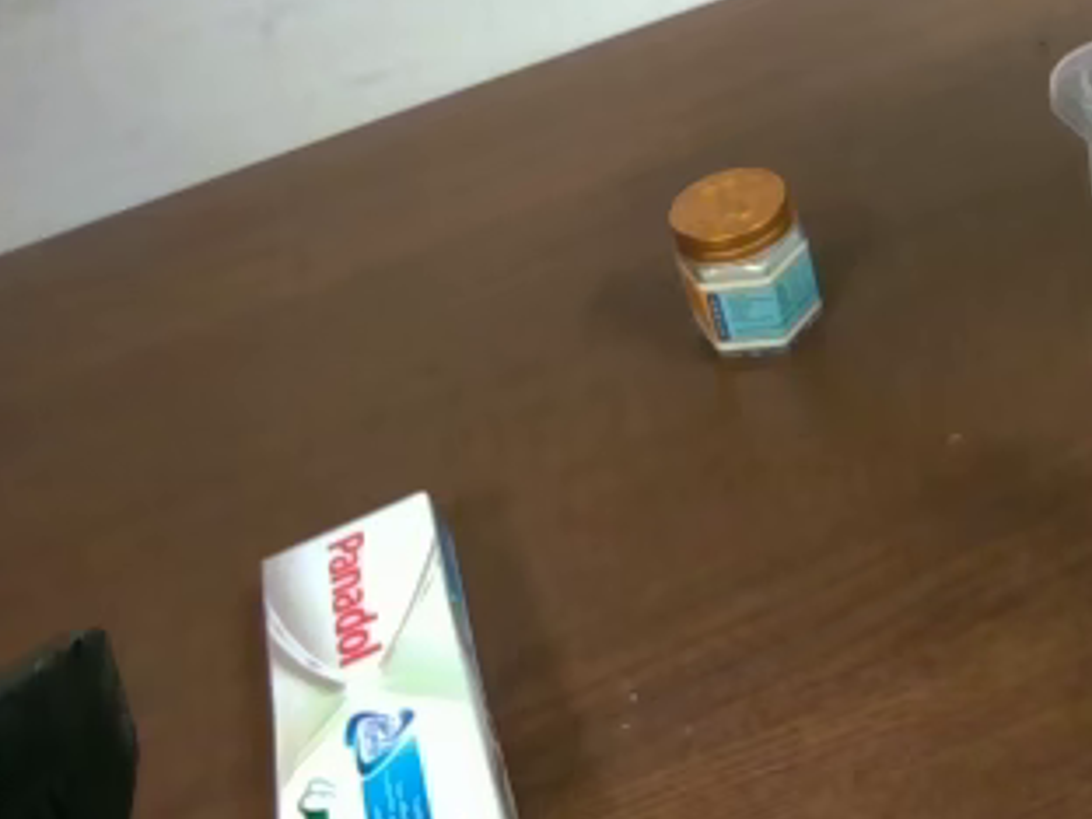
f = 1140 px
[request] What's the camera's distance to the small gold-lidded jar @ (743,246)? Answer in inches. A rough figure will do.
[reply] approx. 14 inches
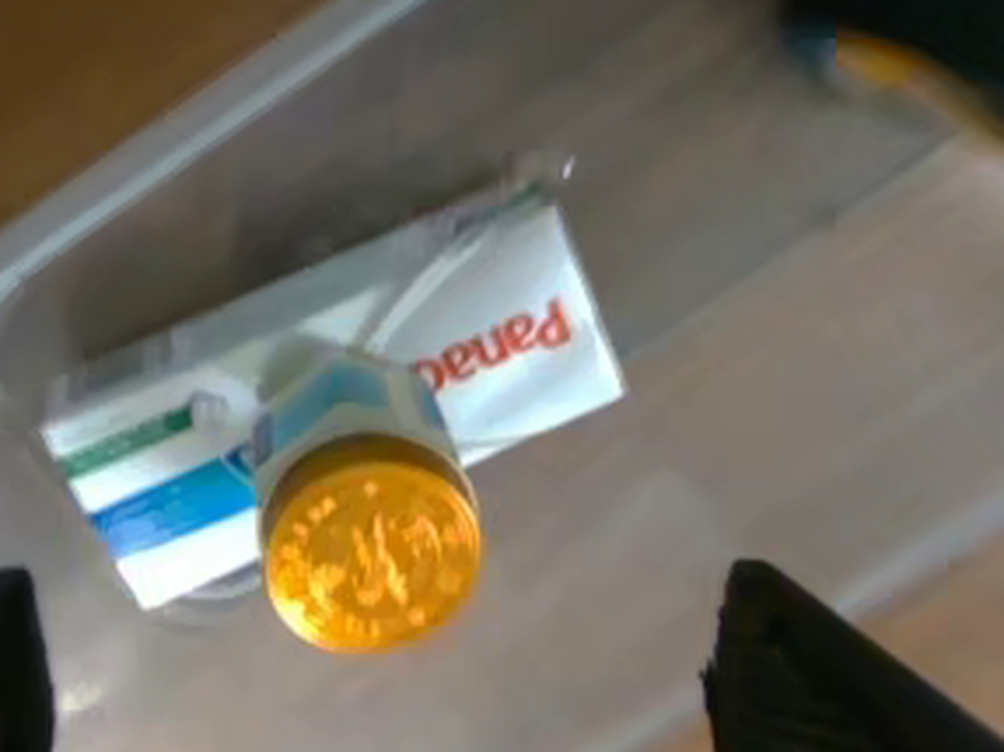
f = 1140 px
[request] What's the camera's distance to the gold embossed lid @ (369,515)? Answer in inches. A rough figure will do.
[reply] approx. 8 inches
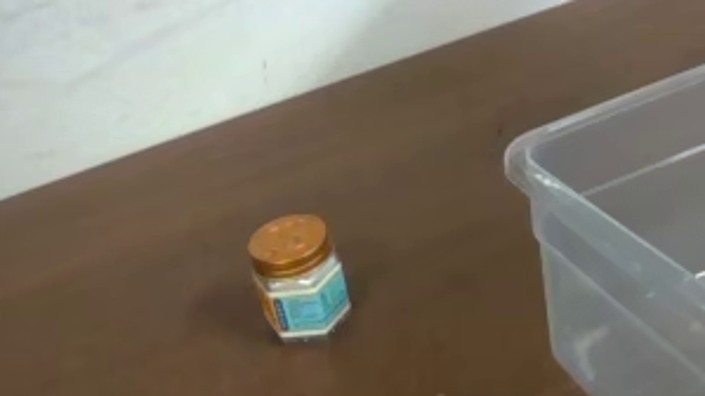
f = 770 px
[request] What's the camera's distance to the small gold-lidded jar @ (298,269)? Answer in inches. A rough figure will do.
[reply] approx. 14 inches
